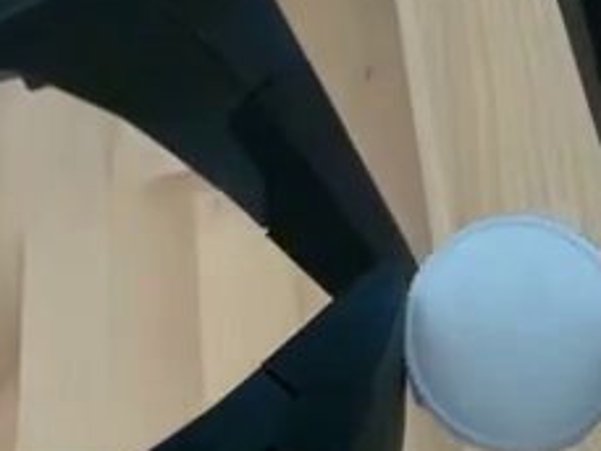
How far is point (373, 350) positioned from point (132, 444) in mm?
346

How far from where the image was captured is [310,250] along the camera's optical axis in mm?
124

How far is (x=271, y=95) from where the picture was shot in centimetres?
12.0

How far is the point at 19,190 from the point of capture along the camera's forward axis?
47.6 centimetres

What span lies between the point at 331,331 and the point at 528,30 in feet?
0.99

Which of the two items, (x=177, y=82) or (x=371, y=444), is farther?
(x=177, y=82)

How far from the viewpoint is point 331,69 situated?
0.44 metres

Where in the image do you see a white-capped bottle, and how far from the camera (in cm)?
(515, 334), 9.6 cm

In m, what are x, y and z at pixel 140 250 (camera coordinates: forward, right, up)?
(0.439, -0.076, -0.012)

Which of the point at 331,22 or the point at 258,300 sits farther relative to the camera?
the point at 331,22

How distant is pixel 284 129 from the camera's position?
118 millimetres

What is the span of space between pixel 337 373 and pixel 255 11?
0.07 m

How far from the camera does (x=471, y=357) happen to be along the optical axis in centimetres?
9.7

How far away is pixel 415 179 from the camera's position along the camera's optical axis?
0.40 meters

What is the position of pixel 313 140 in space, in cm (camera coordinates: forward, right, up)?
(12.4, 0.2, 1.2)

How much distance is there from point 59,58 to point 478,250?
5.6cm

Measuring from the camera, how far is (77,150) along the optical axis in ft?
1.55
